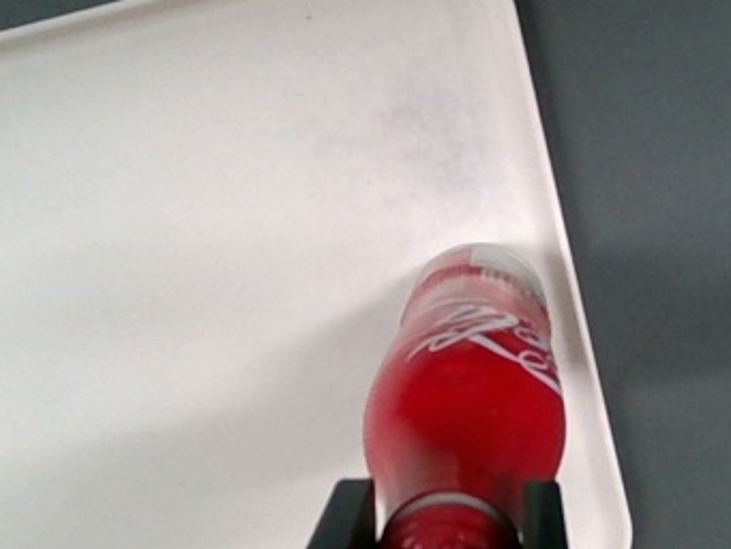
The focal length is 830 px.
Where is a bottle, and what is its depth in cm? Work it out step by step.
Pixel: (466, 402)
Edge pixels: (369, 470), (554, 470)
Apparent size = 554 − 369 = 185 px
Actual size ≈ 4.1 cm
Distance = focal length × actual size / apparent size = 830 × 4.1 / 185 = 18.4 cm
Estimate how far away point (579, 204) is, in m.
0.304
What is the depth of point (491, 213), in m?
0.302
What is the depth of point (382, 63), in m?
0.290
